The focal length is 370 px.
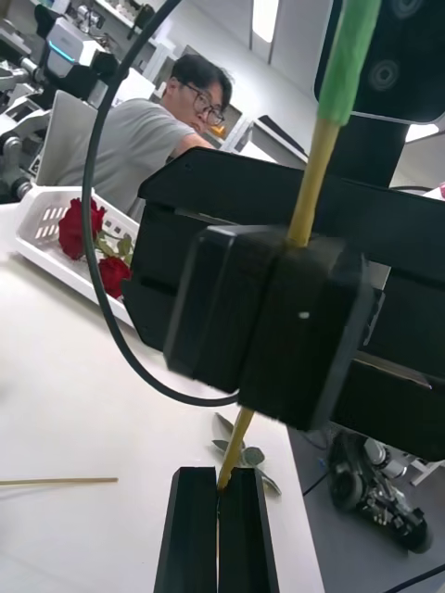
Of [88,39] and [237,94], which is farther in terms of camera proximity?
[237,94]

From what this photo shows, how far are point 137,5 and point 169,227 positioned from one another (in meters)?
5.893

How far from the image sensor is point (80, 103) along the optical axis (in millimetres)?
1272

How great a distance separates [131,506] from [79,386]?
16.1cm

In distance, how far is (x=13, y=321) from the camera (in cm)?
48.2

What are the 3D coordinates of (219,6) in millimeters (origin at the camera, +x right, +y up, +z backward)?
(-15, 3772, -4663)

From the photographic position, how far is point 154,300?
0.118m

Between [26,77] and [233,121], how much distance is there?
3711mm

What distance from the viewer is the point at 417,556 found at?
206.0cm

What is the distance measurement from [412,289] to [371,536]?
2.408m

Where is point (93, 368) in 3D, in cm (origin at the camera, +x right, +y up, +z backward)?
(-17.7, -10.0, -50.5)

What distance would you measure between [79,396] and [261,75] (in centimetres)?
558.0

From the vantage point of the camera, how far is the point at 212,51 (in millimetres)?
4874

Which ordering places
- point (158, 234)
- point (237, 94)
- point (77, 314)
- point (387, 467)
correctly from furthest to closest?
1. point (237, 94)
2. point (387, 467)
3. point (77, 314)
4. point (158, 234)

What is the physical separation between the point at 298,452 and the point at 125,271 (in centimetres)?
196.4

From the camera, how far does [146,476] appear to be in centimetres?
40.7

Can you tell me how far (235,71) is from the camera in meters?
4.955

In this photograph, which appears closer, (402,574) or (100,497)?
(100,497)

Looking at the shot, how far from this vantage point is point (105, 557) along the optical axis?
30.9cm

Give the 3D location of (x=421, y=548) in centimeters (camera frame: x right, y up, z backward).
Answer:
(112.8, -141.9, -201.9)

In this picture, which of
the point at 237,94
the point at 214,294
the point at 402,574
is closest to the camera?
the point at 214,294

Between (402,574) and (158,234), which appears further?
(402,574)

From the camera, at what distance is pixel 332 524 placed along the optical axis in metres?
1.848
